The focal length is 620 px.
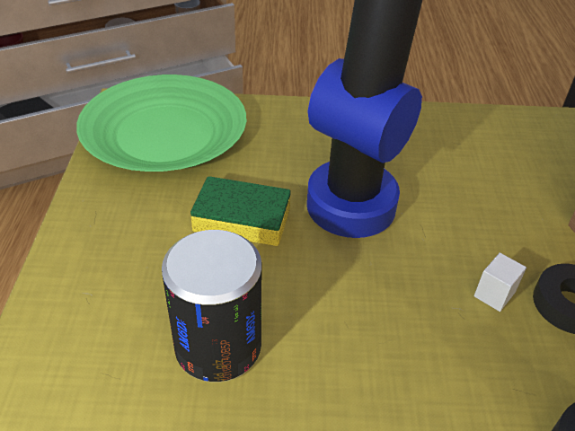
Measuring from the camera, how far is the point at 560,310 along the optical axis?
1.808 feet

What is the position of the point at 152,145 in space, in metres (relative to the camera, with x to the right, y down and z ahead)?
(-0.160, -0.083, 0.730)

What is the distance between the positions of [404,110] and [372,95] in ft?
0.115

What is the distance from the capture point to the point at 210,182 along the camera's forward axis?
2.123ft

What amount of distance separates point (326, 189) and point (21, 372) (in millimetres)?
327

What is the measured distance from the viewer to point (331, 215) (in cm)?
61.7

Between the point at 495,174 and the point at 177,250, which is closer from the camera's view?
the point at 177,250

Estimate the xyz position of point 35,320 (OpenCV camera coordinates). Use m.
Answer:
(-0.223, 0.093, 0.548)

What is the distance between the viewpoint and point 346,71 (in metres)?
0.544

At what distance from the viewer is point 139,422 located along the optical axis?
48.1cm

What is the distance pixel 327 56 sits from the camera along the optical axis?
2.343m

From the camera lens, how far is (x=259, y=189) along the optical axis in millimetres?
642

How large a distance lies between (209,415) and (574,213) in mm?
426

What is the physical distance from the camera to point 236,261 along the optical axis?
45.8 cm

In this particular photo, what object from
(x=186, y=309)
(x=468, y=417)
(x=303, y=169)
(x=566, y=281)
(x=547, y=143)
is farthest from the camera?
(x=547, y=143)

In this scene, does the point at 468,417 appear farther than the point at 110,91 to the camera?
No

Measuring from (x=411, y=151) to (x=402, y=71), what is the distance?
216 mm
